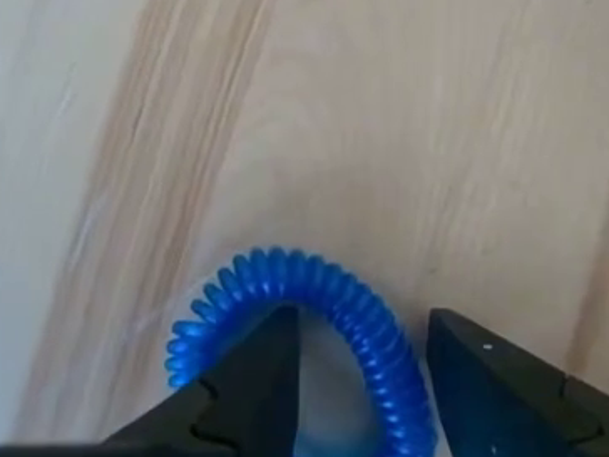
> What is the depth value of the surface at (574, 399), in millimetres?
66mm.
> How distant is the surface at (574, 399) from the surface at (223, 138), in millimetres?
Approximately 79mm.
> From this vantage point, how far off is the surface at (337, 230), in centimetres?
That's 11.0cm.
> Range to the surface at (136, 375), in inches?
About 4.5in.
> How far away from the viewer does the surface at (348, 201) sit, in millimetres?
I'd say 110mm.
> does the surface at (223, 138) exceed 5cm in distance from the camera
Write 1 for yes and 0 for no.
1
